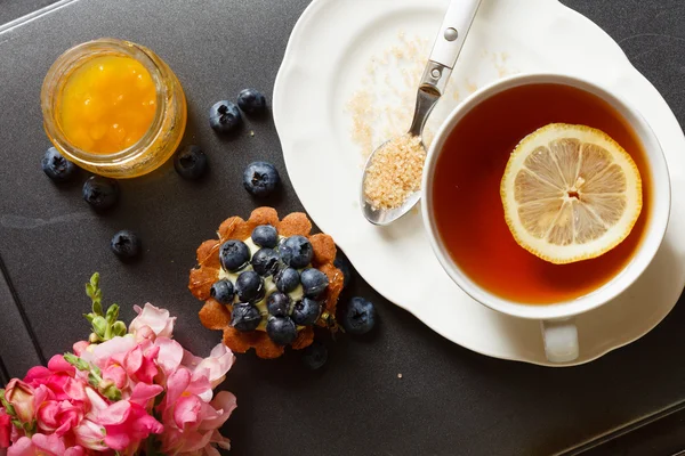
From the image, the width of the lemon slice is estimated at 56mm.
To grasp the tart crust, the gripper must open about 65mm.
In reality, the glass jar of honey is 58mm wide.
